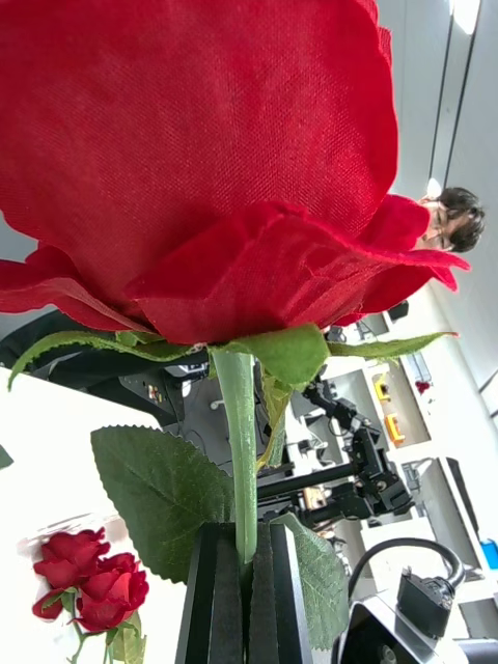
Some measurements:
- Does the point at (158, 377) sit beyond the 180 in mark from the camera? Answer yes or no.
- no
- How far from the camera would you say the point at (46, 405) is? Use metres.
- Estimated at 0.615 m.
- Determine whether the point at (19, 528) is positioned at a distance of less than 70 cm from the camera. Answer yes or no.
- yes
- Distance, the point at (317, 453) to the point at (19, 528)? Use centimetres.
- Best guess: 277.8 cm.
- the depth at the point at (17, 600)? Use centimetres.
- Its depth is about 45.6 cm.
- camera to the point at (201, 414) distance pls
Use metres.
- Approximately 3.332 m.
